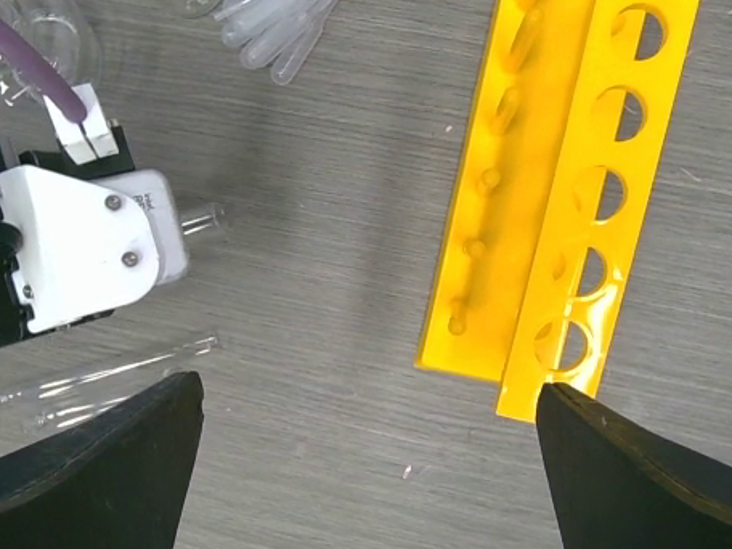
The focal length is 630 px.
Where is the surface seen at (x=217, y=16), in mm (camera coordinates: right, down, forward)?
(-76, -132, 332)

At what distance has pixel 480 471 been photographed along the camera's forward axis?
352 millimetres

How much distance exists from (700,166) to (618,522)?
0.953 feet

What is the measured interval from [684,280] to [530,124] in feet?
0.390

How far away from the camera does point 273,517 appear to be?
1.207ft

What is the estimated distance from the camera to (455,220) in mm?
336

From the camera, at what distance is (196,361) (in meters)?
0.370

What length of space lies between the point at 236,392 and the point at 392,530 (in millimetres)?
122

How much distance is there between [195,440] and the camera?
14.4 cm

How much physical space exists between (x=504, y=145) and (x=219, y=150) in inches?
6.25

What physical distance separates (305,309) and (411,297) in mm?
61

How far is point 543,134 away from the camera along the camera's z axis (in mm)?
324

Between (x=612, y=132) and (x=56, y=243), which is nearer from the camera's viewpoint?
(x=56, y=243)

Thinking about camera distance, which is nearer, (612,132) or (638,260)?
(612,132)

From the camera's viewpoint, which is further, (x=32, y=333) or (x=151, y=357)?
(x=151, y=357)

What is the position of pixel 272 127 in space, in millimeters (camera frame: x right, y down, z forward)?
(-52, -82, 359)

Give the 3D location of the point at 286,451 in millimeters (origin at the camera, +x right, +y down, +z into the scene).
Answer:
(-47, 105, 365)

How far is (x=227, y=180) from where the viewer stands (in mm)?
363

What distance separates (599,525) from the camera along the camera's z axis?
4.08 inches

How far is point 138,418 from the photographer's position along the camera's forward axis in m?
0.112

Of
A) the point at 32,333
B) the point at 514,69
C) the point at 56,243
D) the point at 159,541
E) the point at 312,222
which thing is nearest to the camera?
the point at 159,541

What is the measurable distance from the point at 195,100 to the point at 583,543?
0.322 metres

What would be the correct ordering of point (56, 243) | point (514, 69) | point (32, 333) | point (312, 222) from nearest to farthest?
point (56, 243) → point (32, 333) → point (514, 69) → point (312, 222)
